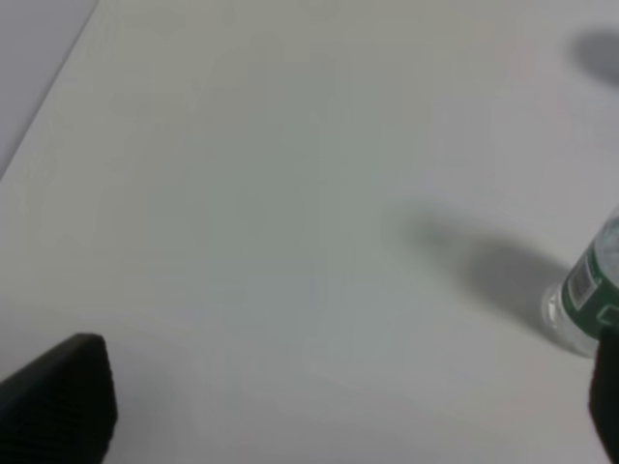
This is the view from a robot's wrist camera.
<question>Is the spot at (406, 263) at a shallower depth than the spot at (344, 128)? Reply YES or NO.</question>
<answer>YES</answer>
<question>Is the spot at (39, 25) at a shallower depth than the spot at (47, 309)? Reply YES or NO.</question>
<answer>NO</answer>
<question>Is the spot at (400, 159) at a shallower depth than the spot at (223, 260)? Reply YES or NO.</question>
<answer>NO</answer>
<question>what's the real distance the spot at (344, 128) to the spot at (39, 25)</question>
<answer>25.6 cm</answer>
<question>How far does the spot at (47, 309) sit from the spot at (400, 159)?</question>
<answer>26.3 cm</answer>
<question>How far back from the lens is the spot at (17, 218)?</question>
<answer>40.4 cm</answer>
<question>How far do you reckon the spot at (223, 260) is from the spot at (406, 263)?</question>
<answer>12.0 cm</answer>
